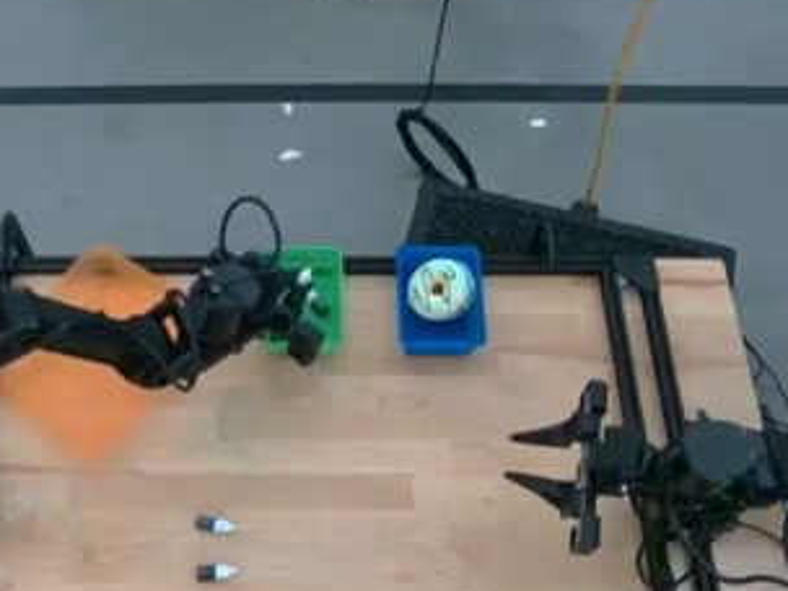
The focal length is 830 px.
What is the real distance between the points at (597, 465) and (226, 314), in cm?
42.2
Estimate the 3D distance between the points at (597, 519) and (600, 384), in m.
0.15
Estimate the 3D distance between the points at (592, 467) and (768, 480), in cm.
17.0
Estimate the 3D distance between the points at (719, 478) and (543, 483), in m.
0.16
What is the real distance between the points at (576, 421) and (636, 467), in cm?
9.2
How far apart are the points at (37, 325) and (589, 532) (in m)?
0.57
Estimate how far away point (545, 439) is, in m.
0.89
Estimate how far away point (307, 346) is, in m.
0.98
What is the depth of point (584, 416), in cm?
87.3
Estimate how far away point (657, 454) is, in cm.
85.1
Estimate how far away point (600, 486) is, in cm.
85.1
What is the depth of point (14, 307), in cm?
75.6
